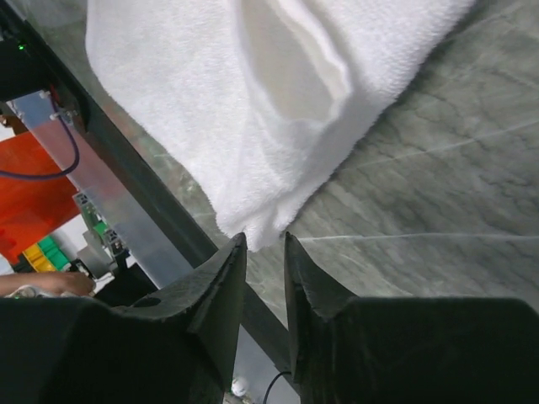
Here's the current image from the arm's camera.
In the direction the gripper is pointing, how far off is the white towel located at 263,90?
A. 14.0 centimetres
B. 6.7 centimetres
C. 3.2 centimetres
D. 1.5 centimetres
C.
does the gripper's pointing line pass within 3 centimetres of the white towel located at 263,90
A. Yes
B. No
B.
